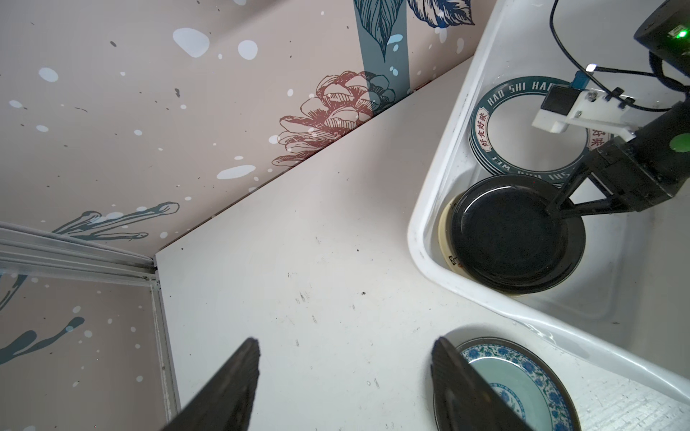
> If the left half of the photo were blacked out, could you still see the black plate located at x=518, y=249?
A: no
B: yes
B
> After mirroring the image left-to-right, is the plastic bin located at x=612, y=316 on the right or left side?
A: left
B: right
A
